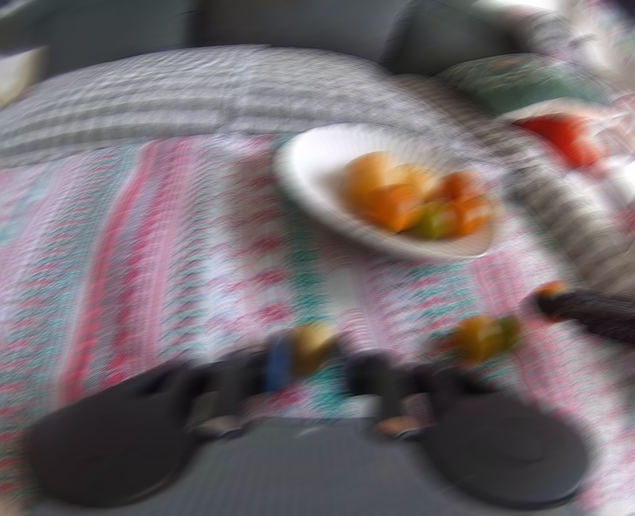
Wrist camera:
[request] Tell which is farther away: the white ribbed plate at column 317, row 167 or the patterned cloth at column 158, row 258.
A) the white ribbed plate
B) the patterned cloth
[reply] A) the white ribbed plate
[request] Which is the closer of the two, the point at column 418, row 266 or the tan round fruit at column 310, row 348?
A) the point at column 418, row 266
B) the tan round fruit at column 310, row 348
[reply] B) the tan round fruit at column 310, row 348
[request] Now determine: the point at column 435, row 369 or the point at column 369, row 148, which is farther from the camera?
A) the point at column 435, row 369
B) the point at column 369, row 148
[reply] B) the point at column 369, row 148
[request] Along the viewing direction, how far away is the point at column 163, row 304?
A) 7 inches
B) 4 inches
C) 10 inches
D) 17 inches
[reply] A) 7 inches
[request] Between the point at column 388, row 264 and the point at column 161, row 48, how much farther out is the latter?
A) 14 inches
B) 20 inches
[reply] A) 14 inches
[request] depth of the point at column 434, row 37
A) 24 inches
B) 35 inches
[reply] A) 24 inches
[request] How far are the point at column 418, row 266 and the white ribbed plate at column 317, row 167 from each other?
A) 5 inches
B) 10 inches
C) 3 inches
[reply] A) 5 inches
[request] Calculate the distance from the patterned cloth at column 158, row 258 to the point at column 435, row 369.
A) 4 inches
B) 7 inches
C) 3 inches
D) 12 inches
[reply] B) 7 inches
